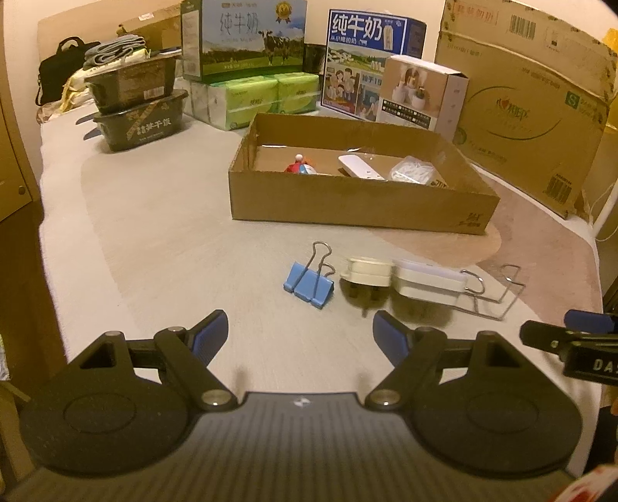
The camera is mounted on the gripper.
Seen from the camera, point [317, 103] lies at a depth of 71.4 cm.
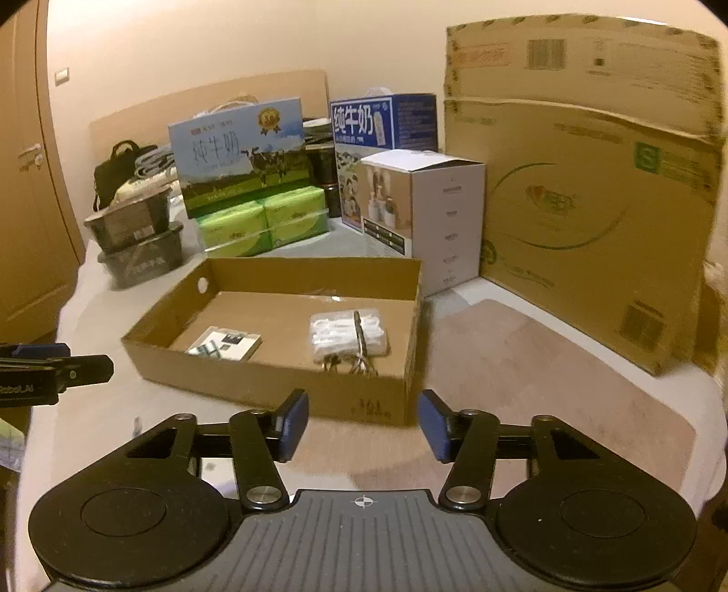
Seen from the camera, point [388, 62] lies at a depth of 119.6 cm.
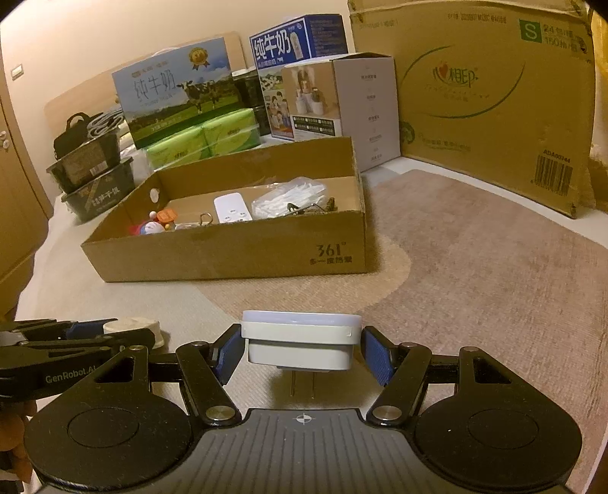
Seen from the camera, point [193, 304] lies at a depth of 25.5 cm.
